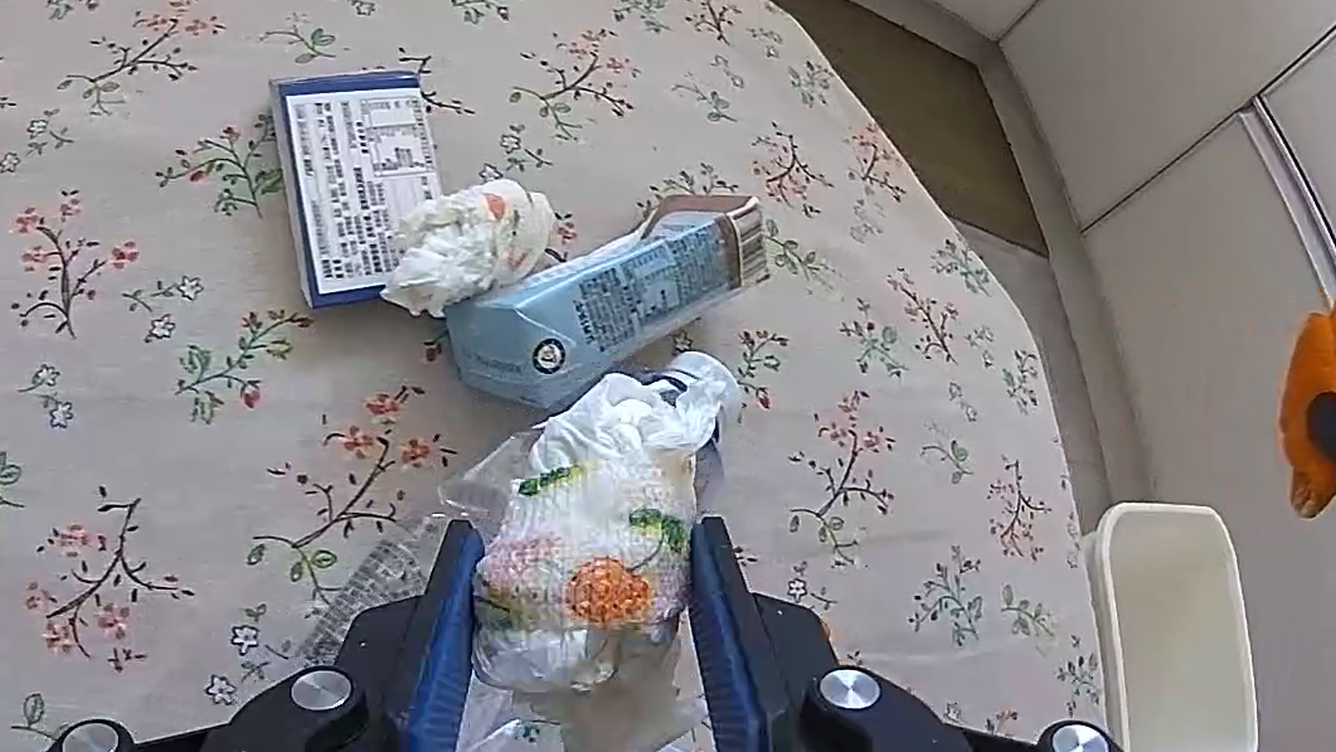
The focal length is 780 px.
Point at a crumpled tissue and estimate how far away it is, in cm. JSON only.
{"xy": [470, 242], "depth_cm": 24.4}
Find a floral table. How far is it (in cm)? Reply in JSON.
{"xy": [25, 314], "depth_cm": 22.2}
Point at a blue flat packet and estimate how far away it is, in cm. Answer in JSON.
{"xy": [353, 179], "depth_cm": 27.0}
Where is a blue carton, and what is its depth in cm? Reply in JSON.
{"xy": [605, 307], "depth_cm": 25.1}
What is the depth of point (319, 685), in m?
0.075
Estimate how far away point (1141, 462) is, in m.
0.766
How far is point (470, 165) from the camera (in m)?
0.313
